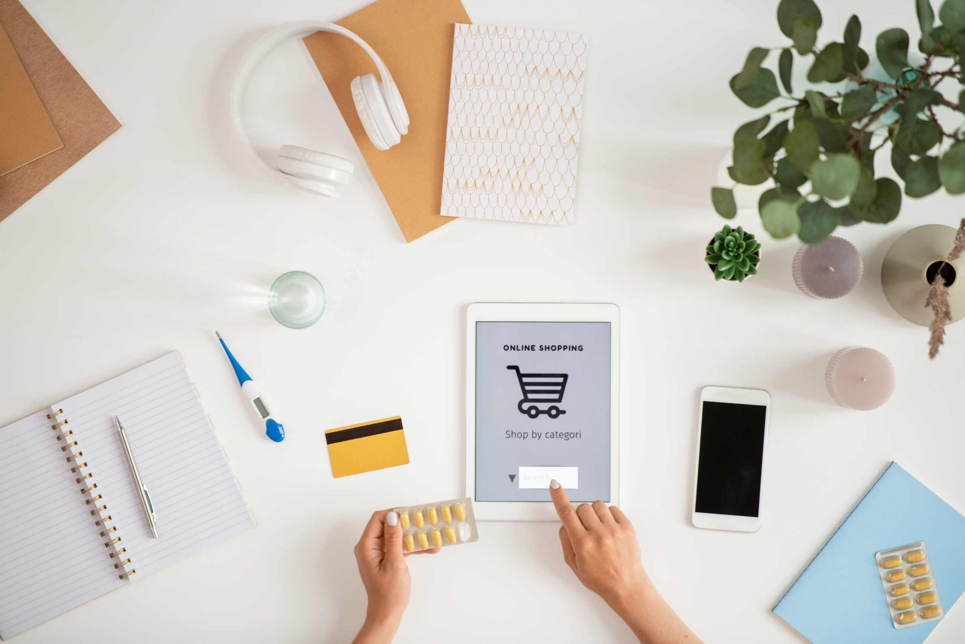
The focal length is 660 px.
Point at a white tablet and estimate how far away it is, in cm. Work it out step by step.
Location: (541, 406)
Edge pixels: (532, 518), (549, 304)
Span in the image = sqrt((549 - 532)^2 + (518 - 304)^2) = 215 px
Real span ≈ 24.0 cm
Distance = focal length * real span / span in the image = 660 * 24.0 / 215 = 73.7 cm
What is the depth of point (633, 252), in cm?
72.9
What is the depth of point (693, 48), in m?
0.71
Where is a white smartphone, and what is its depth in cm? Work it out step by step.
Location: (731, 458)
Edge pixels: (725, 528), (734, 387)
Span in the image = sqrt((734 - 725)^2 + (528 - 387)^2) = 141 px
Real span ≈ 15.7 cm
Distance = focal length * real span / span in the image = 660 * 15.7 / 141 = 73.5 cm
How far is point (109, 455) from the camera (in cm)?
73.4
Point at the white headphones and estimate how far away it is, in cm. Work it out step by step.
Location: (367, 103)
Edge pixels: (241, 61), (388, 148)
Span in the image = sqrt((388 - 241)^2 + (148 - 61)^2) = 171 px
Real span ≈ 17.7 cm
Distance = focal length * real span / span in the image = 660 * 17.7 / 171 = 68.3 cm
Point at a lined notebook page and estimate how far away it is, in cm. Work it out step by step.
Location: (159, 463)
Edge pixels: (121, 377), (196, 551)
Span in the image = sqrt((196 - 121)^2 + (551 - 377)^2) = 189 px
Real span ≈ 21.1 cm
Distance = focal length * real span / span in the image = 660 * 21.1 / 189 = 73.7 cm
